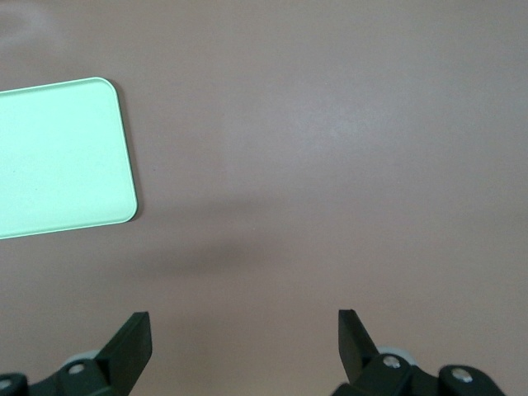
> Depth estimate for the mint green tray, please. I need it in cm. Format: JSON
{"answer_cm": 59.0}
